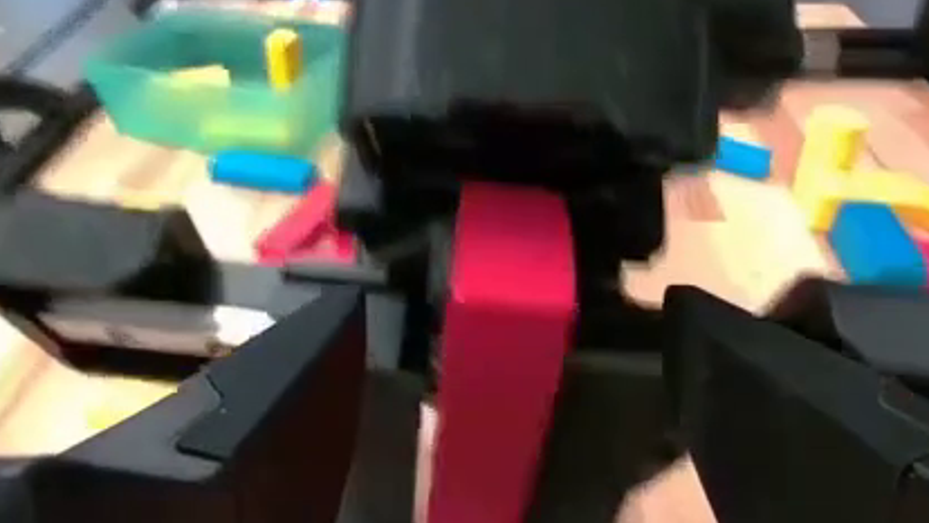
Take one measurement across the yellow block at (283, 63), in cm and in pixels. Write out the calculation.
Real span ≈ 4.3 cm
Endpoints: (283, 30), (283, 88)
Span in pixels = 88 − 30 = 58 px
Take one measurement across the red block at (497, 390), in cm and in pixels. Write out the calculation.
Real span ≈ 1.4 cm
Endpoints: (441, 383), (552, 398)
Span in pixels = √((552 − 441)² + (398 − 383)²) = 112 px
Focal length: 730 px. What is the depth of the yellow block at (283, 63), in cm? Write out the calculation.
Depth = focal length × real span ÷ span in pixels = 730 × 4.3 ÷ 58 = 54.1 cm
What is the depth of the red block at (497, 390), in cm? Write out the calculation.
Depth = focal length × real span ÷ span in pixels = 730 × 1.4 ÷ 112 = 9.1 cm
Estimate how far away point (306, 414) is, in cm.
7.5
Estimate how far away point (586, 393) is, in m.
0.12
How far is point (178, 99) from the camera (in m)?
0.53
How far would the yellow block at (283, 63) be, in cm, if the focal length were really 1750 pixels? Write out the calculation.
Depth = focal length × real span ÷ span in pixels = 1750 × 4.3 ÷ 58 = 129.7 cm
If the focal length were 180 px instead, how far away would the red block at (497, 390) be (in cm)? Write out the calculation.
Depth = focal length × real span ÷ span in pixels = 180 × 1.4 ÷ 112 = 2.2 cm
